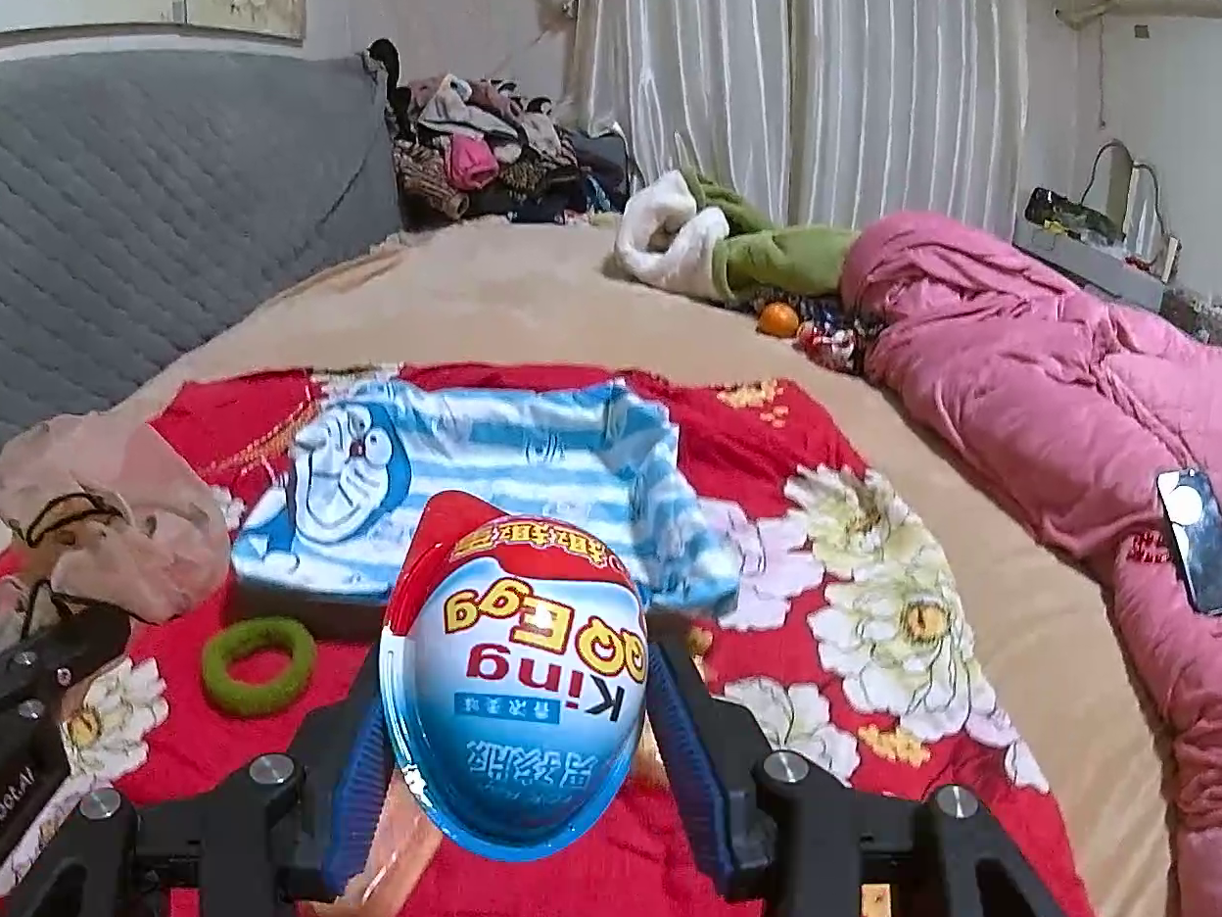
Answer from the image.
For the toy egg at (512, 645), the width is 47 mm.
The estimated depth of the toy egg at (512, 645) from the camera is 90 mm.
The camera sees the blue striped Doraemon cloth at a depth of 540 mm.
